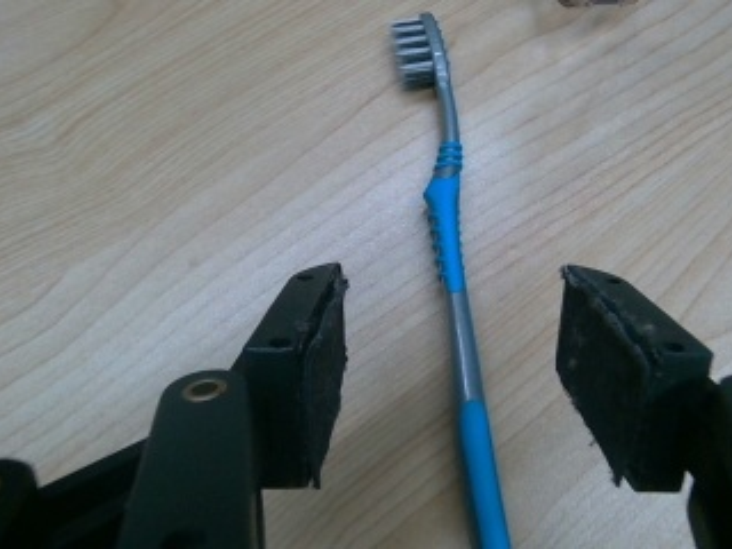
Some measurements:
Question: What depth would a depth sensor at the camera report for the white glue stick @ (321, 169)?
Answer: I can't see the white glue stick here.

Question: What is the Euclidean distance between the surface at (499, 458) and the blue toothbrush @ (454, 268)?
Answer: 5.5 cm

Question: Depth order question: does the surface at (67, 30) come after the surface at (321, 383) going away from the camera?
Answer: yes

